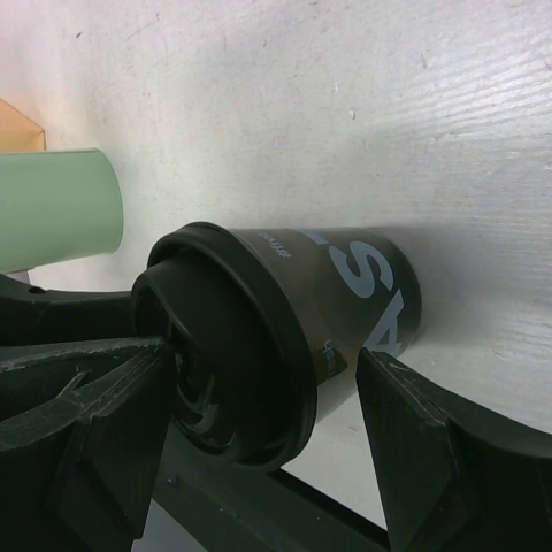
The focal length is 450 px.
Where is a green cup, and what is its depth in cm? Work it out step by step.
Location: (10, 212)
Edge pixels: (10, 155), (15, 271)
Apparent size = √((15 - 10)² + (271 - 155)²) = 116 px
Physical size ≈ 9.8 cm
Distance from the camera = focal length × physical size / apparent size = 450 × 9.8 / 116 = 38.0 cm
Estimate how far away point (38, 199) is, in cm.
37.4
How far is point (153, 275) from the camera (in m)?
0.146
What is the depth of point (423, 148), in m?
0.185
